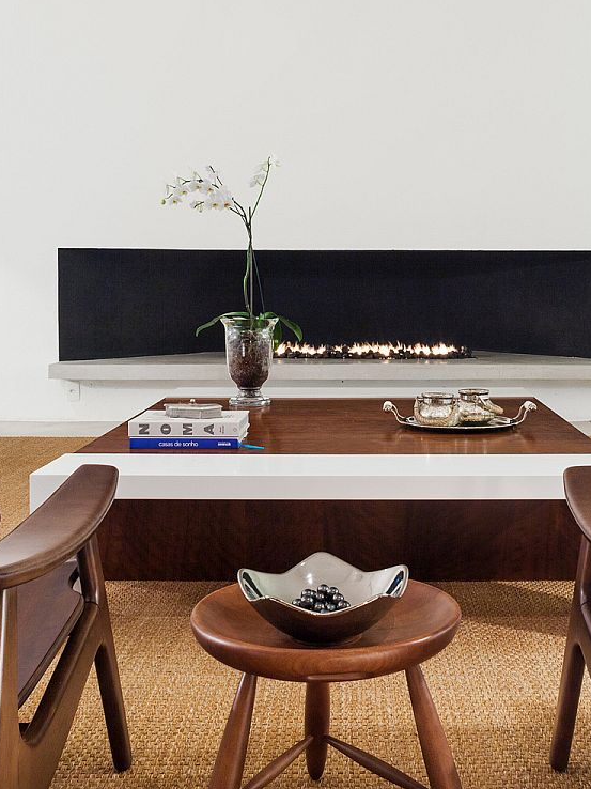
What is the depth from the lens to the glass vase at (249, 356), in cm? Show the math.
Edge pixels: (248, 319), (240, 408)
Physical span across the line of sight ≈ 27.5 cm
Span in the image = √((248 − 240)² + (408 − 319)²) = 89 px
Focal length ≈ 980 px
Distance = focal length × physical span ÷ span in the image = 980 × 27.5 ÷ 89 = 302.8 cm
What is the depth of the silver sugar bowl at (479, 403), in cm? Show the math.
Edge pixels: (458, 411), (503, 411)
Physical span across the line of sight ≈ 12.5 cm
Span in the image = 503 − 458 = 45 px
Distance = focal length × physical span ÷ span in the image = 980 × 12.5 ÷ 45 = 272.2 cm
